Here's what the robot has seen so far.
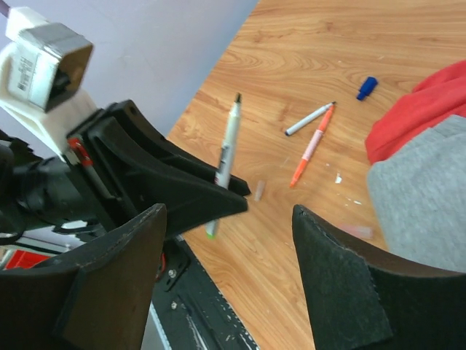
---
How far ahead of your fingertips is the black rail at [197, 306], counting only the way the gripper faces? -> 0.042 m
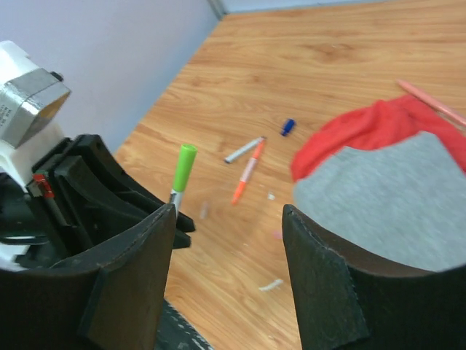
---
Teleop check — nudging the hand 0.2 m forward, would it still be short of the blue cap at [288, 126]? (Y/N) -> Y
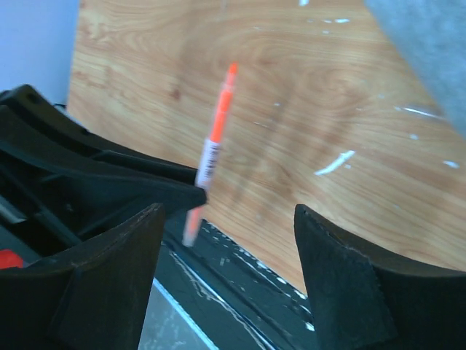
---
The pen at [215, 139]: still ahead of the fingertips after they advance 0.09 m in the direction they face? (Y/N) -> N
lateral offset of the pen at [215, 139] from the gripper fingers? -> 0.003 m left
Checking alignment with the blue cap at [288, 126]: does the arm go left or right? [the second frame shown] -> right
